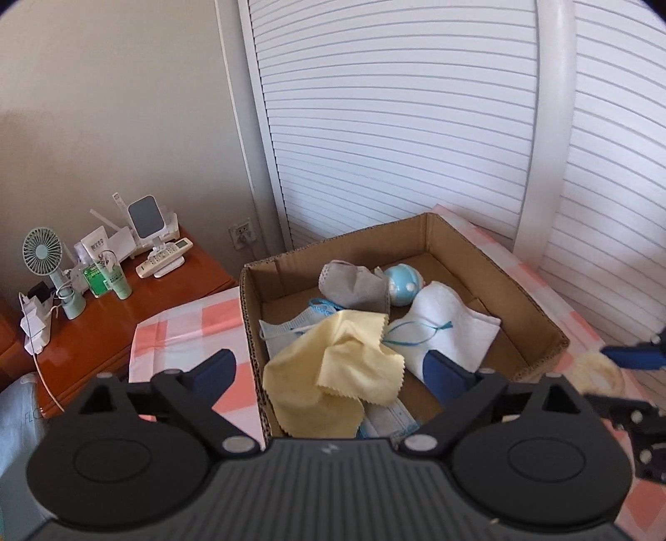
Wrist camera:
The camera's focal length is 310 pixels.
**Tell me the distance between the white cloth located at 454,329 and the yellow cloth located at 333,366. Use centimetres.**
Just about 12.9 centimetres.

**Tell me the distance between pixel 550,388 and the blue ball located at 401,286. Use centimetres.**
Just about 25.4 centimetres.

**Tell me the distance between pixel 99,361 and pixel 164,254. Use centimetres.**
Just about 26.4 centimetres.

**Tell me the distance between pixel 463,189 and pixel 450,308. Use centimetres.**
Just about 28.4 centimetres.

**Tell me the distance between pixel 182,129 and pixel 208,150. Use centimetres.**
Just about 10.6 centimetres.

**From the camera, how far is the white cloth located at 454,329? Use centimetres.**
I'd say 29.1 centimetres.

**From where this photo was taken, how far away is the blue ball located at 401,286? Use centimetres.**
32.2 centimetres.

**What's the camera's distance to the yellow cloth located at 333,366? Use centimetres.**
Looks like 25.2 centimetres.

